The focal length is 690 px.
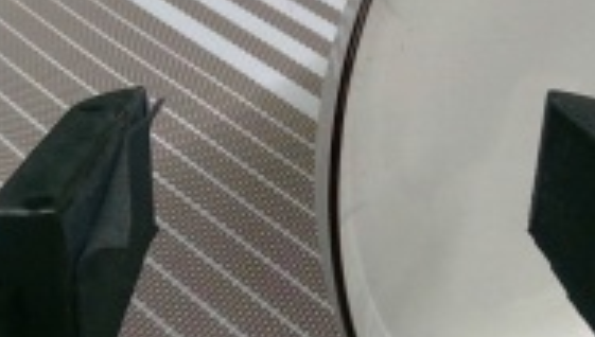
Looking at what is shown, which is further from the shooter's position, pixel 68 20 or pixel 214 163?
pixel 68 20

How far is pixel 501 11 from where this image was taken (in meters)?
0.185

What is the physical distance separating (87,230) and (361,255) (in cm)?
10.8

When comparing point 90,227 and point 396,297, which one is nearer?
point 90,227

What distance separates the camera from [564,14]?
199mm

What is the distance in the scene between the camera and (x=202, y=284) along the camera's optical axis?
214mm

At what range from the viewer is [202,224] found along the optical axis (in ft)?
0.747

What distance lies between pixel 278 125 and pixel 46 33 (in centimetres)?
10.2

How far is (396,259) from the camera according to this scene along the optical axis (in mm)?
172

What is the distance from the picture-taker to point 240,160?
0.812 feet

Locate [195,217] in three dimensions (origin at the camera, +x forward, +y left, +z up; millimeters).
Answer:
(229, 34, -16)

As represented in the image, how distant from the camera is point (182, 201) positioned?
232mm

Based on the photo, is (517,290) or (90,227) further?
(517,290)

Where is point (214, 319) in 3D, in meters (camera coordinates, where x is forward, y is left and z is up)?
(0.207, 0.025, -0.044)

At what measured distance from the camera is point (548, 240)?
105 millimetres

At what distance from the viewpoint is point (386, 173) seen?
0.555 ft

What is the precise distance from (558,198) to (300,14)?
22.6 cm

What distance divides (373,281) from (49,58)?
0.164 m

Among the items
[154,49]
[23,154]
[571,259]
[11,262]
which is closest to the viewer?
[11,262]

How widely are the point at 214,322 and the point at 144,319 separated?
0.066ft

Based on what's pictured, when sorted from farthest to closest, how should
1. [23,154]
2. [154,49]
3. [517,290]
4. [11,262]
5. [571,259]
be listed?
[154,49] > [23,154] > [517,290] > [571,259] > [11,262]

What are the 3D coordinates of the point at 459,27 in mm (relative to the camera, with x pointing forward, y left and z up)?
(177, -42, 37)

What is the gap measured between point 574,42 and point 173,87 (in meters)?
0.144
